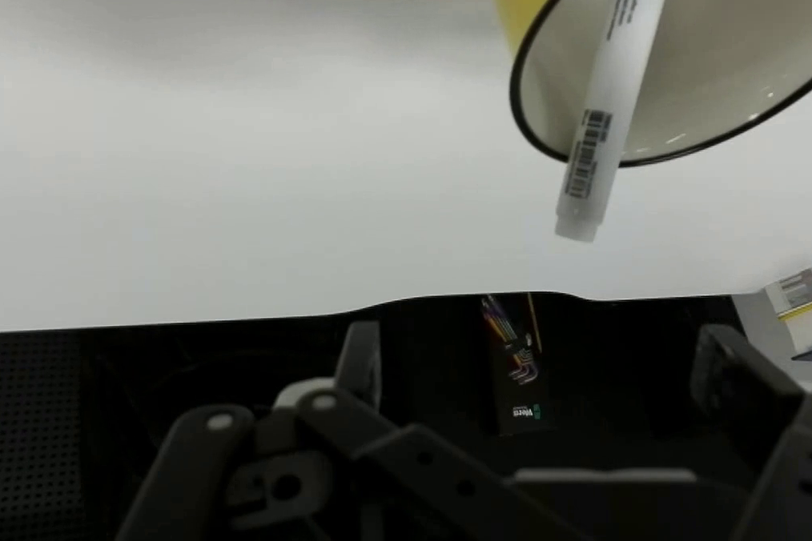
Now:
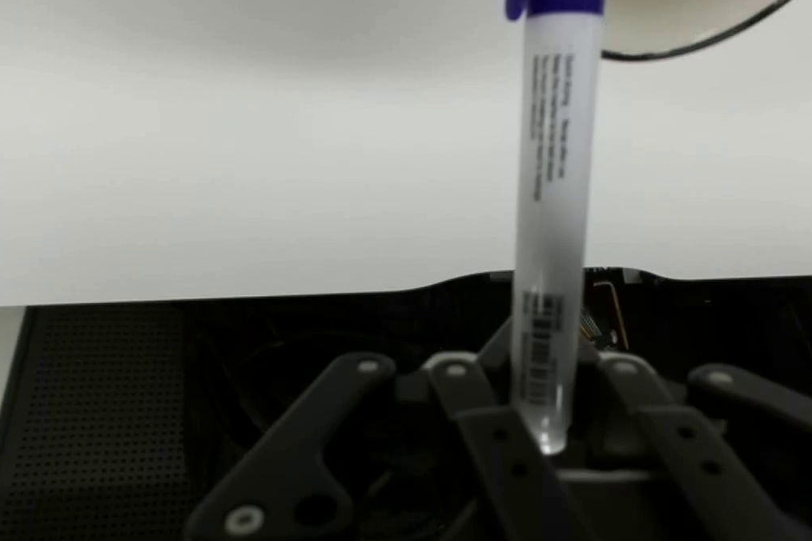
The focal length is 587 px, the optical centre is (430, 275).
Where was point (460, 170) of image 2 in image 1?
[397, 208]
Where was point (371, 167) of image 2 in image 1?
[303, 205]
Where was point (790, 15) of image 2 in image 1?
hidden
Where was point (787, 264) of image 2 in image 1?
[694, 287]
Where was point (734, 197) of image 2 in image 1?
[656, 233]
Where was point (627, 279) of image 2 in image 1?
hidden
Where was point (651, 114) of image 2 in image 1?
hidden
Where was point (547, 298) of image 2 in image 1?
moved
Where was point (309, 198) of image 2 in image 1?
[232, 233]
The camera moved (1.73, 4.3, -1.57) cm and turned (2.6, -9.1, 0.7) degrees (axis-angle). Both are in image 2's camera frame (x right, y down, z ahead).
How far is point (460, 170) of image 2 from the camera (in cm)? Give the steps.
Match in image 1: (397, 208)
Lens distortion: small
Without the rotation = (397, 208) rotated by (-2.6, 9.1, -0.7) degrees = (490, 235)
Parallax in y = 235 − 170 = 65 px
Pixels from centre = 235 − 275 = -40 px
Depth = (focal length × move down − pixels from centre × move ahead) ÷ parallax = (587 × 4.3 − (-40) × (-1.57)) ÷ 65 = (2524.1 − 62.8) ÷ 65 = 2461.3 ÷ 65 = 37.9 cm
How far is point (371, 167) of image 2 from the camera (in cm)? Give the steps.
Match in image 1: (303, 205)
Lens distortion: small
Without the rotation = (303, 205) rotated by (-2.6, 9.1, -0.7) degrees = (398, 234)
Parallax in y = 234 − 167 = 67 px
Pixels from centre = 234 − 275 = -41 px
Depth = (focal length × move down − pixels from centre × move ahead) ÷ parallax = (587 × 4.3 − (-41) × (-1.57)) ÷ 67 = (2524.1 − 64.37) ÷ 67 = 2459.73 ÷ 67 = 36.7 cm
